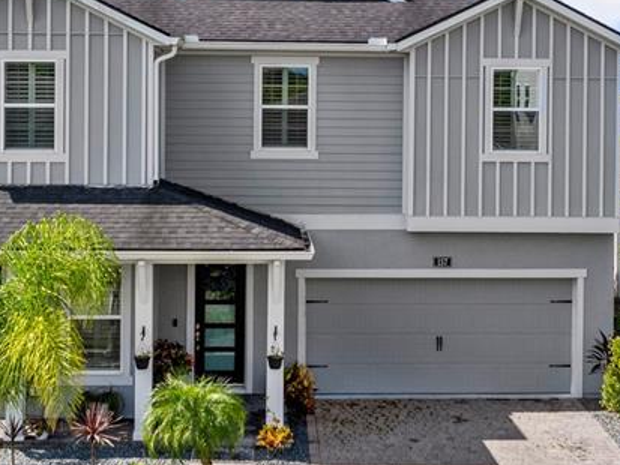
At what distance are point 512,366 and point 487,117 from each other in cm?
417

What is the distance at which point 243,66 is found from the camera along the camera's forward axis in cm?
1426

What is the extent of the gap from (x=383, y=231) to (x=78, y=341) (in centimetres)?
705

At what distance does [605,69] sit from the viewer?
46.3 ft

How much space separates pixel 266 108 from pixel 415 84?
2469 millimetres

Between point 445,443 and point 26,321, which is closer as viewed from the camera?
point 26,321

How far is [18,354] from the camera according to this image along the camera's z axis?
776cm

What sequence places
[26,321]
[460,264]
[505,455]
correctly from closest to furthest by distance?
[26,321] < [505,455] < [460,264]

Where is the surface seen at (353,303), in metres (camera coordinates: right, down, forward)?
(0.71, 1.14, 14.72)

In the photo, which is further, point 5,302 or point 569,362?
point 569,362

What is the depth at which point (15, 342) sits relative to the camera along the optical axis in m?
7.81

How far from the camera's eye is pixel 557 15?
1382 centimetres

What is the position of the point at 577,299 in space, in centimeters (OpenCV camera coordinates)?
(439, 106, 1484)

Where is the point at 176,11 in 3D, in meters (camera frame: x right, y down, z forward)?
(-2.38, -3.94, 15.26)

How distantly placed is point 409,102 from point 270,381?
4.88 metres

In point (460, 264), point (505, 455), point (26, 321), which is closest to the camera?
point (26, 321)

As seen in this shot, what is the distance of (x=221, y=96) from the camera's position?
14.3 metres

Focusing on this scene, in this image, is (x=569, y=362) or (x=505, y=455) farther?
(x=569, y=362)

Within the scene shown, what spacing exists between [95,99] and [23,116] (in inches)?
45.8

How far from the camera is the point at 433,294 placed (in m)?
14.8

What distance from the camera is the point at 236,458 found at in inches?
471

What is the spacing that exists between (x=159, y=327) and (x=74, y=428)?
7.67 feet

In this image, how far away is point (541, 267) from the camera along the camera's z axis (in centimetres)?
1466
